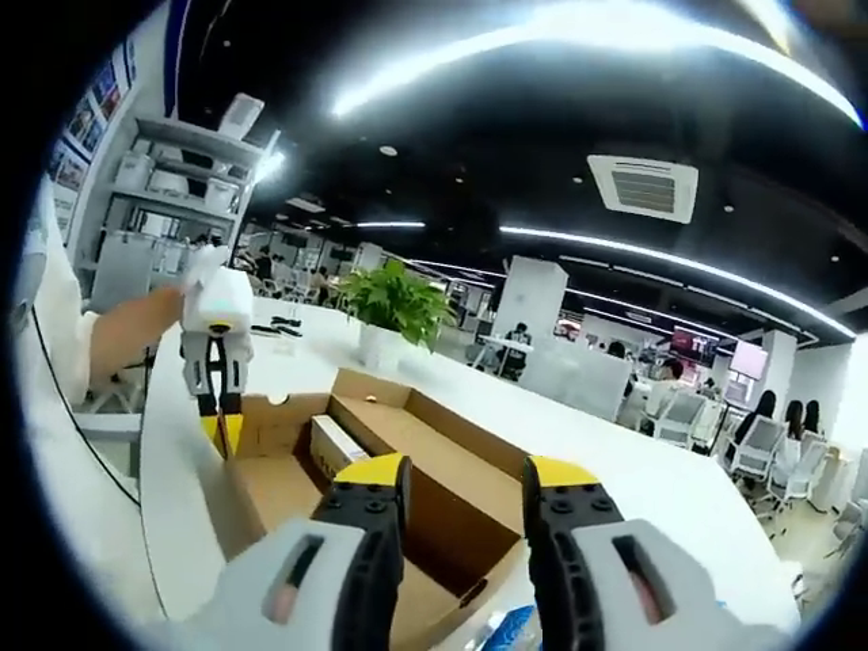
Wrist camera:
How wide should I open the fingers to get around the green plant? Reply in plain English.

About 178 millimeters, judging by the image.

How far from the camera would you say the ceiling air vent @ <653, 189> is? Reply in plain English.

It's roughly 1822 millimeters from the lens.

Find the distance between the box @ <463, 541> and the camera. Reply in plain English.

Its depth is about 204 millimeters.

